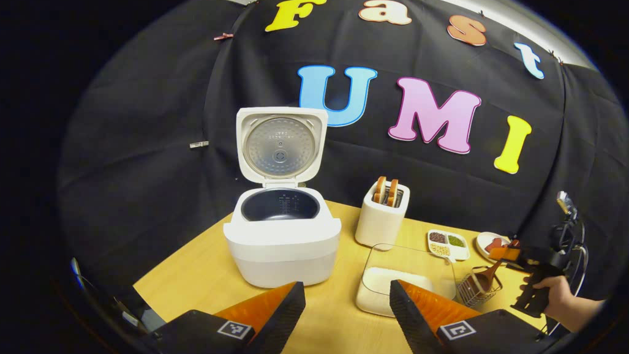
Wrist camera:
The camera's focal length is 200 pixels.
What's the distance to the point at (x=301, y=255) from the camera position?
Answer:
325 mm
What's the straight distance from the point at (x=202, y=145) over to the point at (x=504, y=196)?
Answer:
1458 mm
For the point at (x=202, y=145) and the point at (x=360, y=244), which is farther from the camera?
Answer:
the point at (x=202, y=145)
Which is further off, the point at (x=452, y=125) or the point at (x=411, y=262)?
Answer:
the point at (x=452, y=125)
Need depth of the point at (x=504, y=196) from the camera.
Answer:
545 mm
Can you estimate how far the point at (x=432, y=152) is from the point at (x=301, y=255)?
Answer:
659 mm
